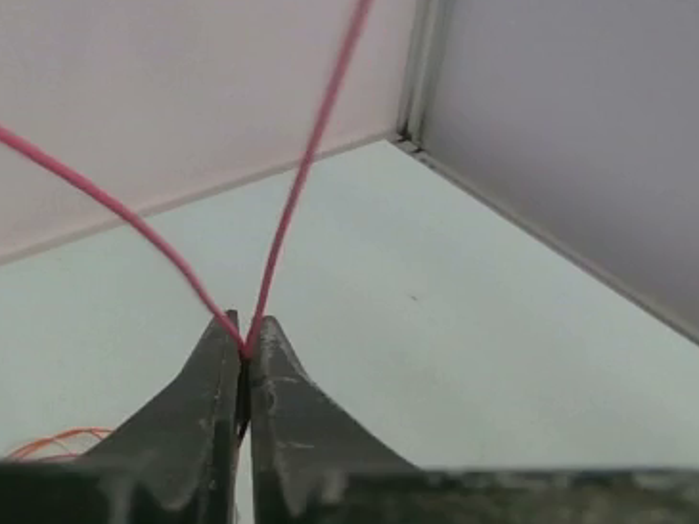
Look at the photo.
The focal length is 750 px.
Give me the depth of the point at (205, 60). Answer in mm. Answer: Approximately 735mm.
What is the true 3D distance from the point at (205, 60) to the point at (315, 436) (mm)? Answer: Approximately 697mm.
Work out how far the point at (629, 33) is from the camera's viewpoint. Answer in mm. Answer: Approximately 730mm.
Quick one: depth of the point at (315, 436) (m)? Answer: Approximately 0.089m.
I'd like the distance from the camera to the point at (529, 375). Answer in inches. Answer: Approximately 25.3in.
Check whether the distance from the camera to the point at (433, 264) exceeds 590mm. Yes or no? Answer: Yes.
